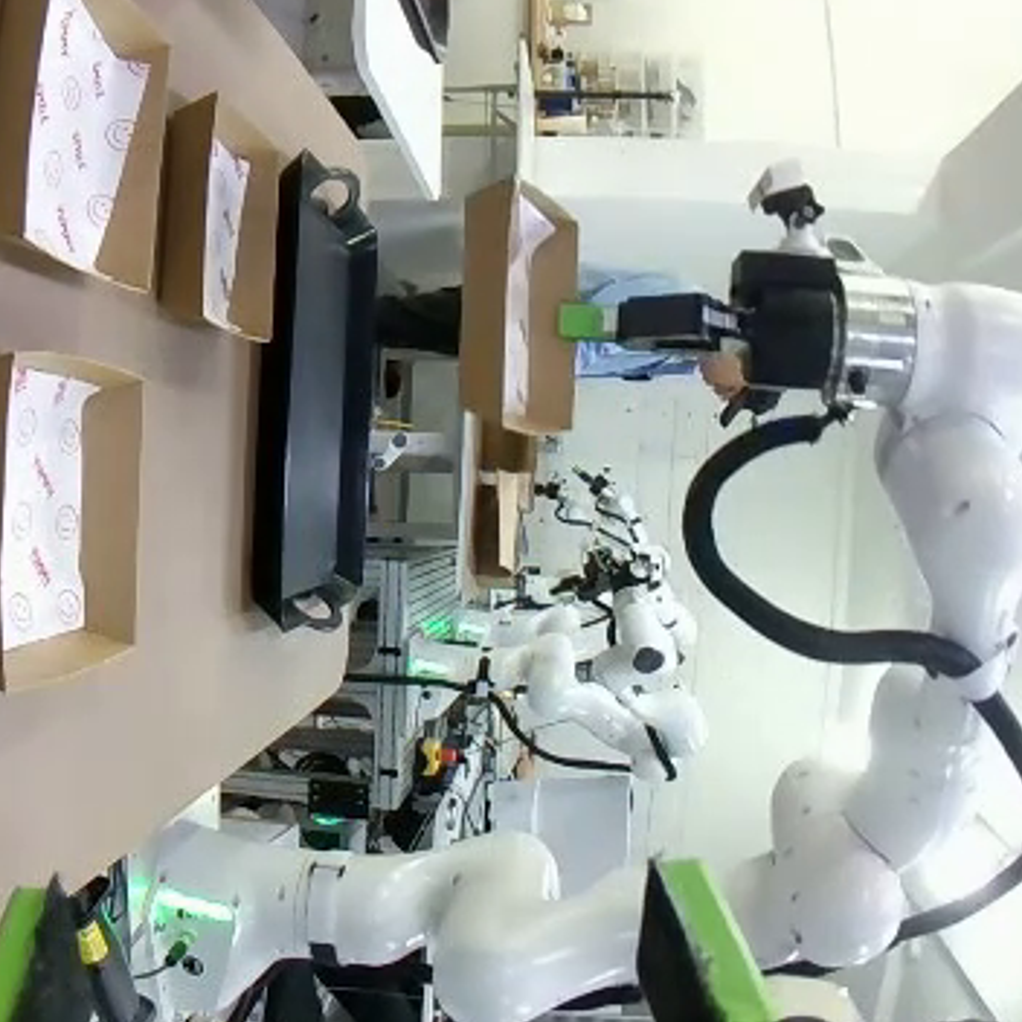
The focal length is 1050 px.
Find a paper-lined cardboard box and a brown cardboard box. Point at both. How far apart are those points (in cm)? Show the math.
Paper-lined cardboard box: pixel (68, 181), depth ~ 49.2 cm
Brown cardboard box: pixel (111, 413), depth ~ 53.7 cm
Offset across the image ~ 11.5 cm
Depth offset = 53.7 - 49.2 = 4.5 cm
Total distance = sqrt(offset across the image**2 + depth offset**2) = sqrt(11.5**2 + 4.5**2) = 12.3 cm
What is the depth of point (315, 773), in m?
2.64
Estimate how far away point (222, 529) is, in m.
0.77
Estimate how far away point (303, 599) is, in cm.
91.6
